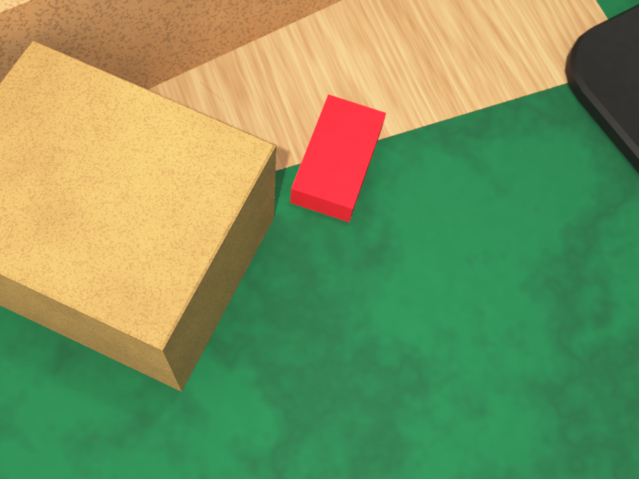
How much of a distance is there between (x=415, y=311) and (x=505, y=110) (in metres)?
0.10

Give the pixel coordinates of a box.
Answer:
(124,212)

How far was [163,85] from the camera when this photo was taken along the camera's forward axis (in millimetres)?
332

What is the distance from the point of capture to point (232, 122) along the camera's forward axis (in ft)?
1.07

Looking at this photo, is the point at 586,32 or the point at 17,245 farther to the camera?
the point at 586,32

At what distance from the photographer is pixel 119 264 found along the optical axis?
234 millimetres

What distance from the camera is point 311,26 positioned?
34.9 cm

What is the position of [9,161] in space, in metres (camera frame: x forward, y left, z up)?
(0.245, 0.100, 0.025)

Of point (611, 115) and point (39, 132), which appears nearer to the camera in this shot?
point (39, 132)

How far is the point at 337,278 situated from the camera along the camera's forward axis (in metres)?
0.30

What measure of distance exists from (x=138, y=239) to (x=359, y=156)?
0.11 metres

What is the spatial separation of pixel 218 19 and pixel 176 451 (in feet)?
0.57

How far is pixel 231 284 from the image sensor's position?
28.3cm

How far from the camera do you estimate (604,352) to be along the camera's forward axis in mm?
298

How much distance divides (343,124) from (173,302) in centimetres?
12.1

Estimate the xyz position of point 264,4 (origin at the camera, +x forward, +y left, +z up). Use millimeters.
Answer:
(326, 23, 101)

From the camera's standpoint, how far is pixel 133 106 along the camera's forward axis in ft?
0.84

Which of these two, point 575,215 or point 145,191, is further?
point 575,215
